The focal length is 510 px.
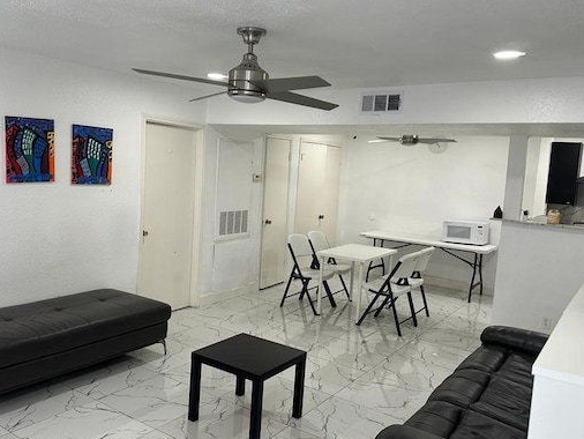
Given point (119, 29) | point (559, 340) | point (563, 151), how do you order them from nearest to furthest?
point (559, 340), point (119, 29), point (563, 151)

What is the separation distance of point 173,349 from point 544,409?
334cm

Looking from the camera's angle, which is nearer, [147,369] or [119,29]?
[119,29]

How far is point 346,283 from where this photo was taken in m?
7.30

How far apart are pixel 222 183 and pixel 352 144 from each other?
9.82ft

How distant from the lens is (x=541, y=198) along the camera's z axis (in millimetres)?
6927

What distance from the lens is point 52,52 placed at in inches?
145

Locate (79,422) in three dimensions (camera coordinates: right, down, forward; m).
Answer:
(-1.29, 1.22, 3.02)

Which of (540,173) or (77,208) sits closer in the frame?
(77,208)

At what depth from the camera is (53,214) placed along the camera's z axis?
401cm

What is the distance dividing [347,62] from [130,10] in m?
1.56

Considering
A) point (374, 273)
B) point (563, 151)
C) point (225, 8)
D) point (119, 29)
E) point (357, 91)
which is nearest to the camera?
point (225, 8)

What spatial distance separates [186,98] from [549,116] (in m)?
3.26

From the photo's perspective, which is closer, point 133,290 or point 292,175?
point 133,290

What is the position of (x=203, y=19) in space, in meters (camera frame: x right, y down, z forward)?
(-0.46, -1.04, 2.65)

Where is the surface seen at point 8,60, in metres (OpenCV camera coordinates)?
(-2.05, -1.15, 3.61)

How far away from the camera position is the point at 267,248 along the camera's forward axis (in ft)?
21.9

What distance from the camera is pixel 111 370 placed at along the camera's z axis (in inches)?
149

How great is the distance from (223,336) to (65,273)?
151 centimetres

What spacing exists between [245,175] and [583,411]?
4.93m

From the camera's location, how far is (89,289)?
4.38 metres

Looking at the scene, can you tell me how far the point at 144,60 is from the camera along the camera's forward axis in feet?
12.5

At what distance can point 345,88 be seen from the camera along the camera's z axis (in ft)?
15.1
